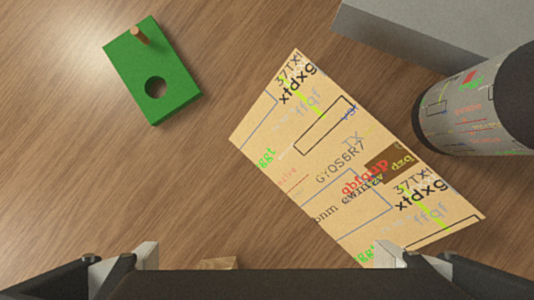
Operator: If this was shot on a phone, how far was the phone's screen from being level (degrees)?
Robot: 1 degree.
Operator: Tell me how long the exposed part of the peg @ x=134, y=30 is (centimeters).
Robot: 2.5 cm.
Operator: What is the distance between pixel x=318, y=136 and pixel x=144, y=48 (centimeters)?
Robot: 16.1 cm.
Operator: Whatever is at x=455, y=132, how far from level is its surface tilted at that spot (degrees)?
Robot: 90 degrees.
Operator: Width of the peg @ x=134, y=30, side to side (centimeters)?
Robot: 0.7 cm.
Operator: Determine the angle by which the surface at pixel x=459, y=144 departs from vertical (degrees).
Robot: 0 degrees.
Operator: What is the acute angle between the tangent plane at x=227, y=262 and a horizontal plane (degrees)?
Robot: 90 degrees.
